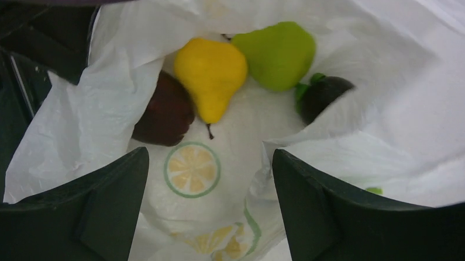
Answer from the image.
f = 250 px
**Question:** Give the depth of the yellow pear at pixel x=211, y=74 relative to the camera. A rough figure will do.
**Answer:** 25 cm

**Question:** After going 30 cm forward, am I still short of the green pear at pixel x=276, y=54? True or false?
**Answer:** false

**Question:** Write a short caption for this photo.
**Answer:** Colourful fruit in a white bag

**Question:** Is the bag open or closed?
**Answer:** The bag is open, with its contents showing.

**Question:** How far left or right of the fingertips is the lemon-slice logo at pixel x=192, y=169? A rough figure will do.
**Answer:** left: 2 cm

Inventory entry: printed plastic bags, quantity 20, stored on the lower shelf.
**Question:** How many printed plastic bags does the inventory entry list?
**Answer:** The entry lists 20 printed plastic bags.

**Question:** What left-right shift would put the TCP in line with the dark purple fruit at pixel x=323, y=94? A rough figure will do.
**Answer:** right: 12 cm

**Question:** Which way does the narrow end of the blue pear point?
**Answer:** No blue pear; they're yellow and green.

